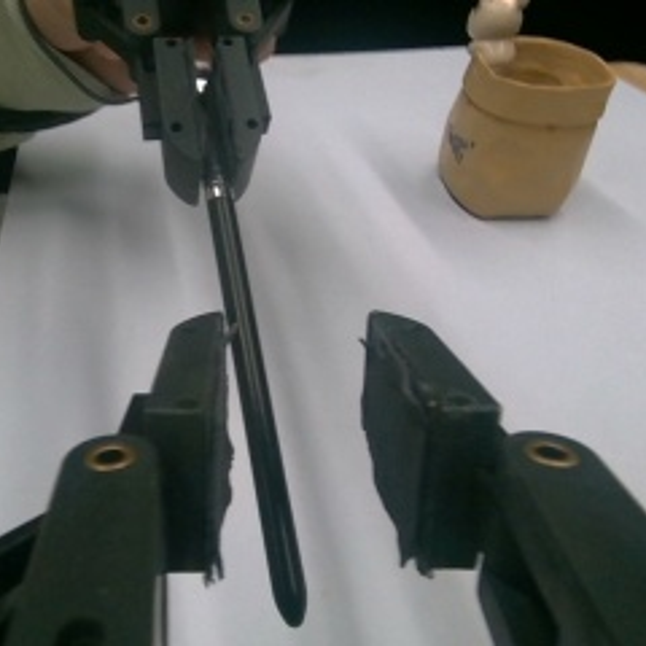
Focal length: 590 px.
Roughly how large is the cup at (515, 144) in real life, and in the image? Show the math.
Real size ≈ 10.3 cm
Edges: (488, 217), (554, 41)
Apparent size = √((554 − 488)² + (217 − 41)²) = 188 px
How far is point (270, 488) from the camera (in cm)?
11.8
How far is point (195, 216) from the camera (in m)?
0.33
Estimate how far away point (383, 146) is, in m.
0.40
